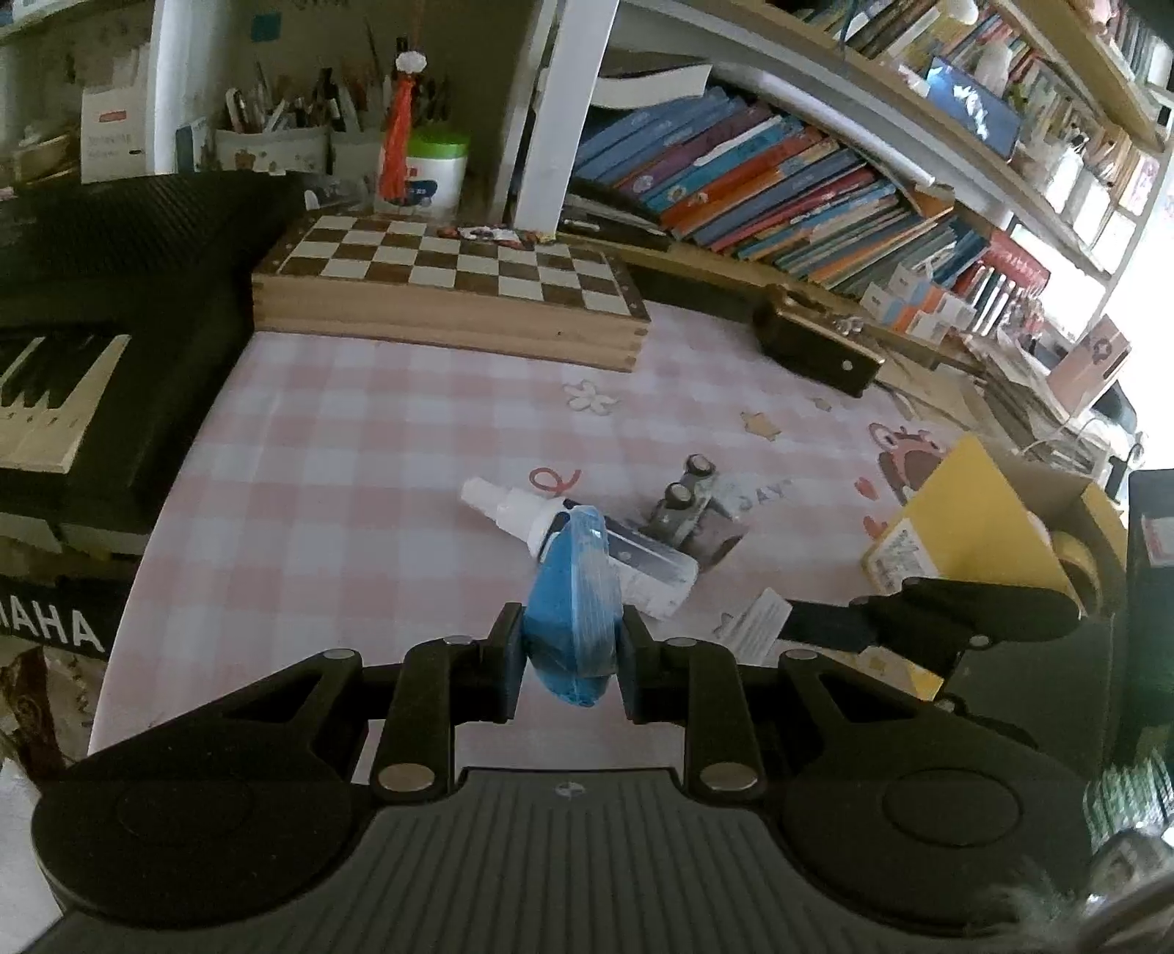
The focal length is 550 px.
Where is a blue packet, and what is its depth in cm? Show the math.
Location: (572, 607)
Endpoints: (562, 698), (584, 506)
Size in the image = √((584 - 562)² + (698 - 506)²) = 193 px
Physical size ≈ 5.2 cm
Distance from the camera = focal length × physical size / size in the image = 550 × 5.2 / 193 = 14.8 cm
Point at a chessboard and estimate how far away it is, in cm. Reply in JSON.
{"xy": [365, 276], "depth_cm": 33.5}
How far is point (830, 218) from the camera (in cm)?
55.3
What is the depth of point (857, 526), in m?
0.354
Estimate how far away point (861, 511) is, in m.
0.368
